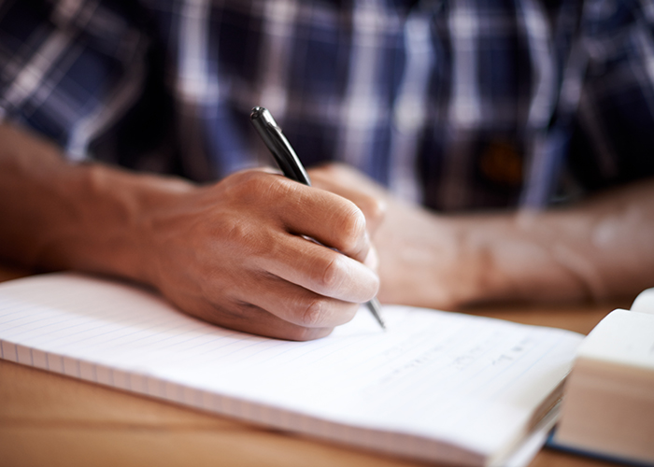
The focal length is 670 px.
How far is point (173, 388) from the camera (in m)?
0.264
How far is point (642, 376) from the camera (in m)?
0.236
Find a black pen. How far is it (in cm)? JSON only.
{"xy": [291, 165], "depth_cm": 32.3}
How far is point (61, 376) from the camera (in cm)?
28.3
